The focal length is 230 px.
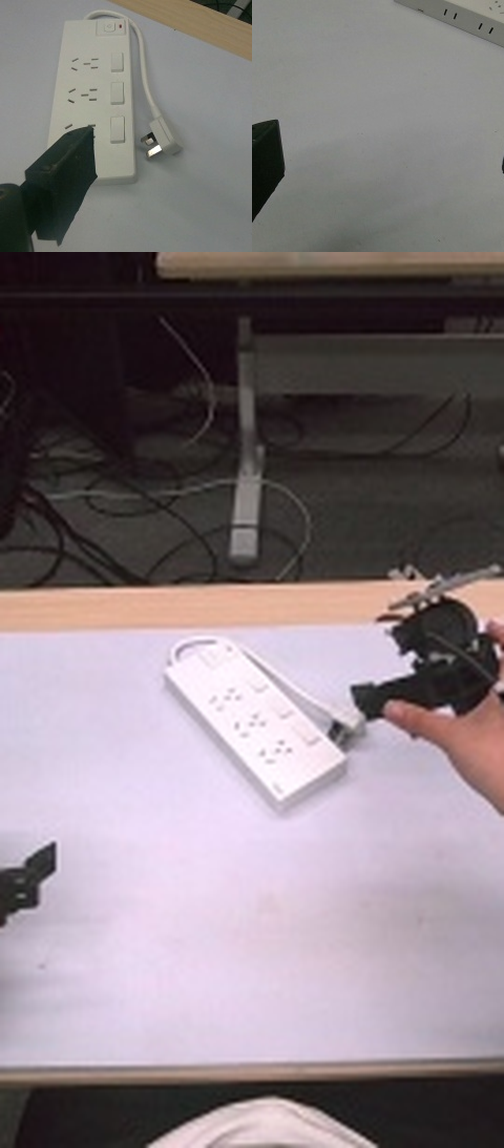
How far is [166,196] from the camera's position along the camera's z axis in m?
0.224

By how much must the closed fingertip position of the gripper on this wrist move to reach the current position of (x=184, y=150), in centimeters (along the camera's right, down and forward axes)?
(4.0, 2.0, 13.2)

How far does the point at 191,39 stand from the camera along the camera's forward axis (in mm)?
314

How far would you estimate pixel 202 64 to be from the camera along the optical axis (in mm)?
292

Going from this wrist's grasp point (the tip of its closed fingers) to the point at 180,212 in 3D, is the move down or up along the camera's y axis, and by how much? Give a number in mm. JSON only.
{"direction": "down", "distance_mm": 77}

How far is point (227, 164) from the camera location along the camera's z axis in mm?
231

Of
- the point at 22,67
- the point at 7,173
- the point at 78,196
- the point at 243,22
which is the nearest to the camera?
the point at 78,196

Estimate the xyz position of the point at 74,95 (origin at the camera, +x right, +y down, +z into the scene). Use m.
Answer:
(-0.056, -0.034, 0.258)

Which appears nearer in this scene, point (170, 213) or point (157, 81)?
point (170, 213)

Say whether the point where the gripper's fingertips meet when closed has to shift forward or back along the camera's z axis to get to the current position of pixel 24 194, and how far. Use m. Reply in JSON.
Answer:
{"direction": "back", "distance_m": 0.040}

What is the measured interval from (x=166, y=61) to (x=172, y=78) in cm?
2.9

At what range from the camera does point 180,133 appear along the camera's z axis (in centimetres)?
25.2

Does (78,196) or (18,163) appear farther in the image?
(18,163)

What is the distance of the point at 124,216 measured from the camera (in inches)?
8.67

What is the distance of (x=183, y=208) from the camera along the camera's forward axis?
0.217 metres

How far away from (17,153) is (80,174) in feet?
0.662

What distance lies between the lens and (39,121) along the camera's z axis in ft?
0.904

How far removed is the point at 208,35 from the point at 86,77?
0.209 metres

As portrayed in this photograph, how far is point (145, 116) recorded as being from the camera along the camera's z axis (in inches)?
10.41

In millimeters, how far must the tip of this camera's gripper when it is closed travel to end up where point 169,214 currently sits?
134

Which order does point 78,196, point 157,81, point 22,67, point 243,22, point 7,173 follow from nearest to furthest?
point 78,196 < point 7,173 < point 157,81 < point 22,67 < point 243,22

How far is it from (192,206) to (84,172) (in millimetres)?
164

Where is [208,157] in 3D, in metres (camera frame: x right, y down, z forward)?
(0.089, 0.034, 0.236)

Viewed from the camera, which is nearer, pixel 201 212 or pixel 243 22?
pixel 201 212

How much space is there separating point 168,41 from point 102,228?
9.82 inches

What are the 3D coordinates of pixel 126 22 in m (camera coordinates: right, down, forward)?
(0.001, -0.136, 0.301)

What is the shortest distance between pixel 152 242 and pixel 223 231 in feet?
0.219
